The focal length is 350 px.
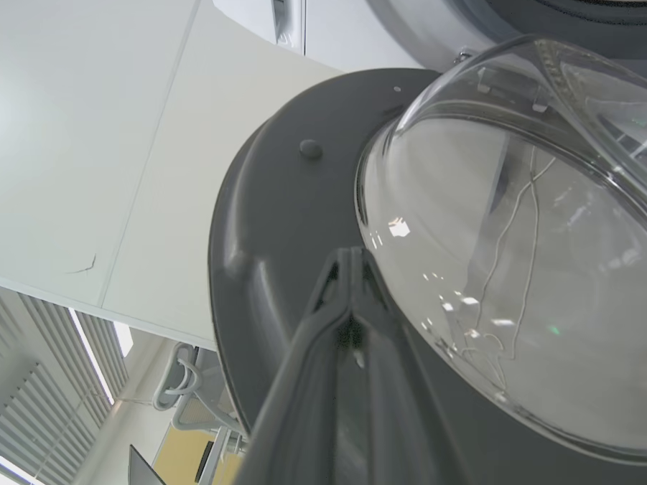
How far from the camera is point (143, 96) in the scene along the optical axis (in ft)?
3.021

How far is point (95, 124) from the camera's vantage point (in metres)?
0.917

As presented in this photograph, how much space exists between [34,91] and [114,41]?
243 millimetres

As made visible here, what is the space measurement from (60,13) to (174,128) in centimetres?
44.1

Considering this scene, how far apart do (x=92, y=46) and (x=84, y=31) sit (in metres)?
0.049

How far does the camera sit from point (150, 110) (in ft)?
3.011

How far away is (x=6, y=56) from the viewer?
3.052ft

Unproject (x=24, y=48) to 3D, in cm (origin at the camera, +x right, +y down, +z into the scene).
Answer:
(-78.3, -50.8, 93.1)

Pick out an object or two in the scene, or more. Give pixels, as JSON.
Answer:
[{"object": "clear glass bowl", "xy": [536, 271]}]

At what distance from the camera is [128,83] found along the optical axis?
3.022 ft

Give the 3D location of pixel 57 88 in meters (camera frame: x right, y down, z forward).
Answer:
(-0.683, -0.395, 0.924)

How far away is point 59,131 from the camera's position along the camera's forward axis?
91.6 cm

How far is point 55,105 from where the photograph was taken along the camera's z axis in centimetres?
92.1

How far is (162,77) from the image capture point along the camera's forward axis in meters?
0.920
